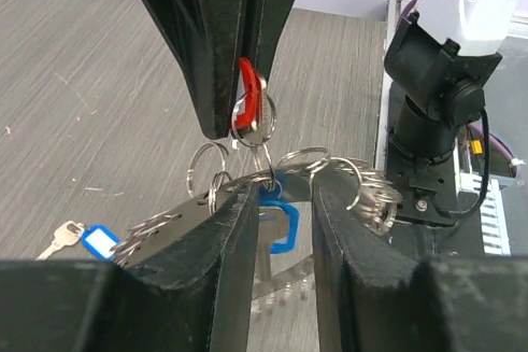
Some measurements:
Operator: If you covered the right half of this photo with your hand, would most of the bare key at pixel 70,230 still be visible?
Robot: Yes
Operator: After a left-right mirror of this image, would the bare key at pixel 70,230 sit in the right or left half?
Robot: Right
Operator: In normalised coordinates running from -1 at the left edge to +1 at the right edge, is the blue tag at pixel 99,239's horizontal coordinate negative or positive?
Robot: Negative
